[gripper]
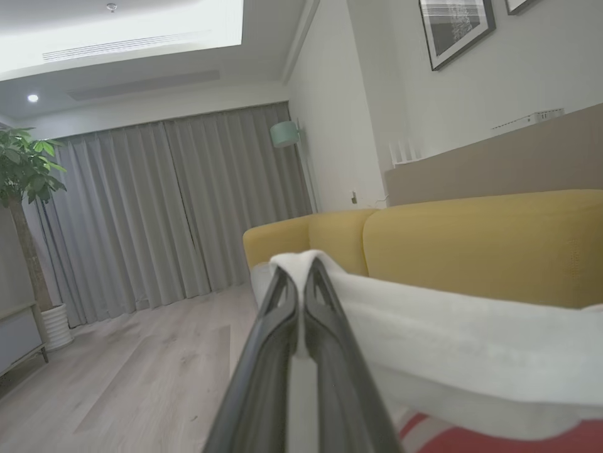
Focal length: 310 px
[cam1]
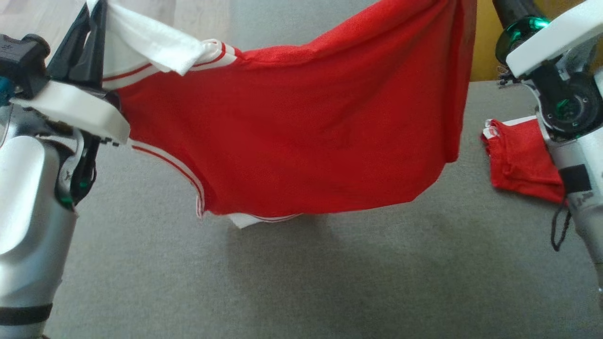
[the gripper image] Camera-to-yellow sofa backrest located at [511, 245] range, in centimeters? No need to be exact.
Roughly 80 centimeters.

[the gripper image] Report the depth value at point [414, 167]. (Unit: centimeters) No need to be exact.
Roughly 167 centimeters.

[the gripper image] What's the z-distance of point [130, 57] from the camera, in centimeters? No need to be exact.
Roughly 269 centimeters.

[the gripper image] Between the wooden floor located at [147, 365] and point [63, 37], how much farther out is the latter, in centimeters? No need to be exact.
Roughly 47 centimeters.

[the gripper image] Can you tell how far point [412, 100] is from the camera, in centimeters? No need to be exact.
Roughly 198 centimeters.

